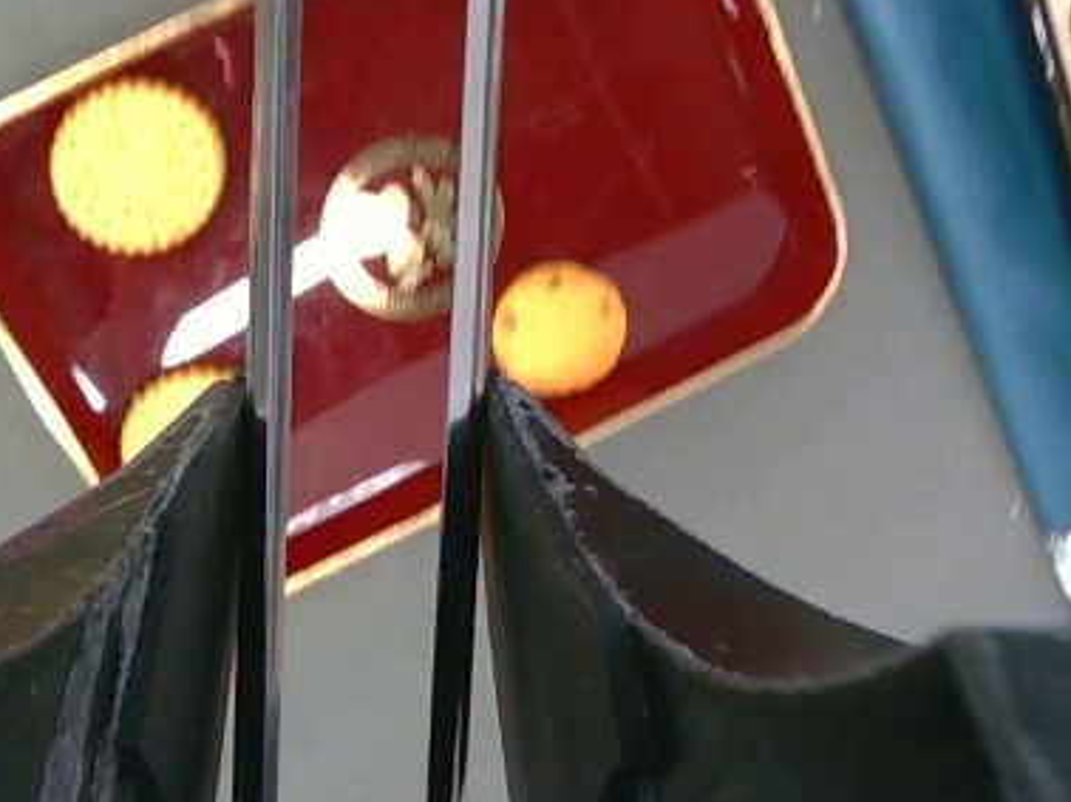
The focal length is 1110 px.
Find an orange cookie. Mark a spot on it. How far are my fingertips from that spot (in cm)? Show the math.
Where the fingertips would meet: at (365, 401), depth: about 14.9 cm
Orange cookie: at (559, 313), depth: about 34.6 cm
Ahead = object depth - fingertip depth = 34.6 - 14.9 = 19.7 cm
Right of the fingertips: about 5.5 cm
Down from the fingertips: about -0.1 cm
Total distance = sqrt(ahead^2 + right^2 + down^2) = sqrt(19.7^2 + 5.5^2 + (-0.1)^2) = 20.5 cm
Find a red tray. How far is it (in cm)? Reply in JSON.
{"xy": [661, 157], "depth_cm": 34.7}
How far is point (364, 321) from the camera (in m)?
0.34
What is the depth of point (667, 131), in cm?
34.5
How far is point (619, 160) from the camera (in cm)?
34.5
